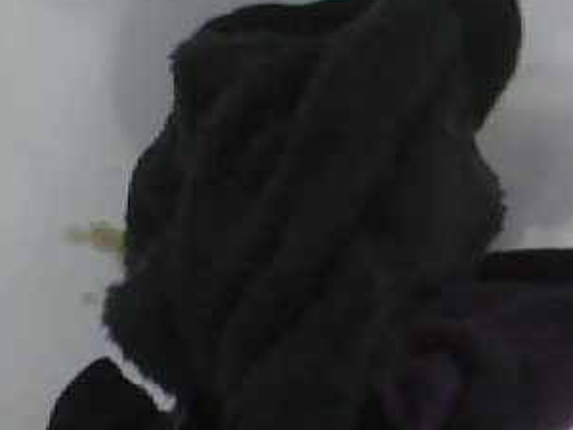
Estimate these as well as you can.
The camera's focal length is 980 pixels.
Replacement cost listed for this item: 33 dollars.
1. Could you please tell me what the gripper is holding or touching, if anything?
It isn't clear whether the gripper is touching anything, though dark, crumpled cloth is right in front of the camera.
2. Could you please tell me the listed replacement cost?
33 dollars
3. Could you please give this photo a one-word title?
Fabric
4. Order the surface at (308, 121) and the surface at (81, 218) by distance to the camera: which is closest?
the surface at (308, 121)
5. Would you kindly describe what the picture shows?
A crumpled, very dark piece of fuzzy cloth fills most of the view against a pale surface with a small yellowish mark, with some purplish material at the lower right.
